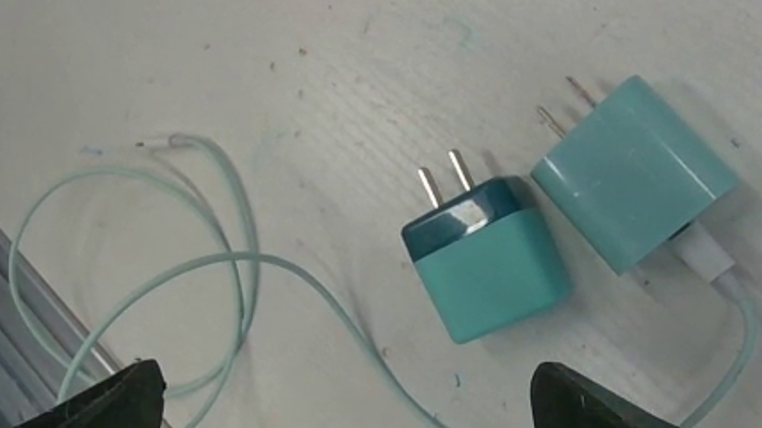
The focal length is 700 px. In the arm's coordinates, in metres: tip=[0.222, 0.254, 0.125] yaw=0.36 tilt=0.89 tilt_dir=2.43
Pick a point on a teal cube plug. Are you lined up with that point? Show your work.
Teal cube plug: at (490, 266)
Going straight down, the gripper lands at: (493, 319)
Error right in the image ≈ -0.001 m
Error up in the image ≈ 0.017 m
Image right, in the arm's axes = (cos(yaw), sin(yaw)) = (cos(0.36), sin(0.36)) = (0.936, 0.352)
Image up, in the arm's axes = (-sin(yaw), cos(yaw)) = (-0.352, 0.936)
Move = error right × image right + error up × image up = -0.001 × (0.936, 0.352) + 0.017 × (-0.352, 0.936) = (-0.007, 0.016) m
Goal = tip + move = (0.222, 0.254) + (-0.007, 0.016) = (0.215, 0.270) m
Distance to move = √((-0.007)² + 0.016²) = 0.017 m
Lined up (within 0.02 m)? 0.017 < 0.02, so yes
